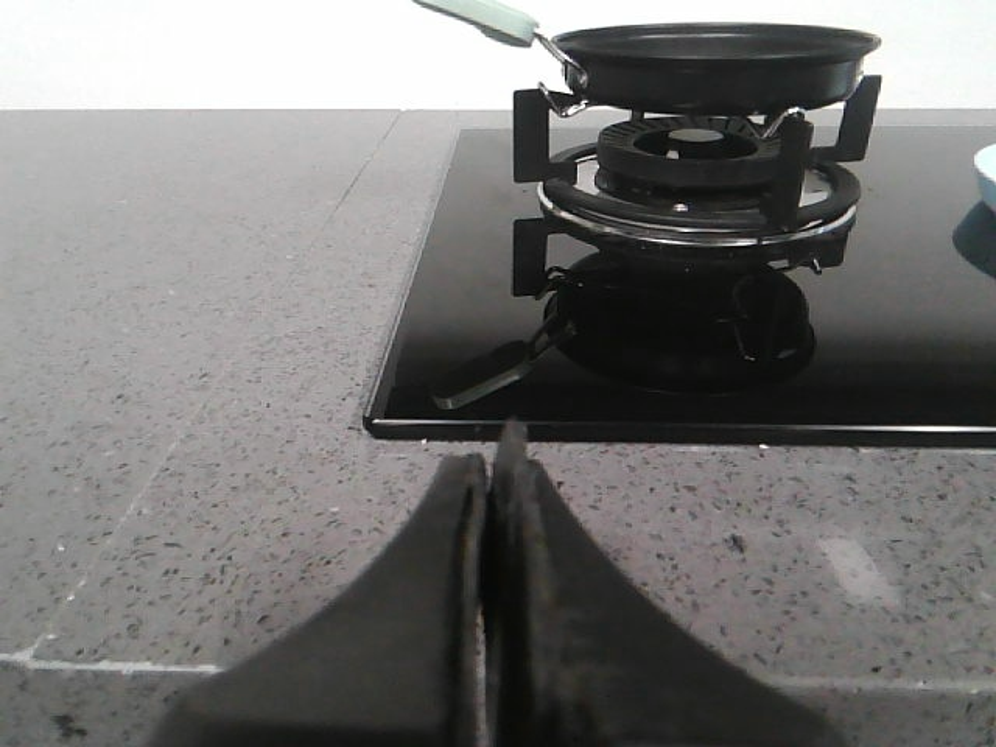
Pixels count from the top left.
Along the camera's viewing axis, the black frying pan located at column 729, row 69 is 33.0 cm out.
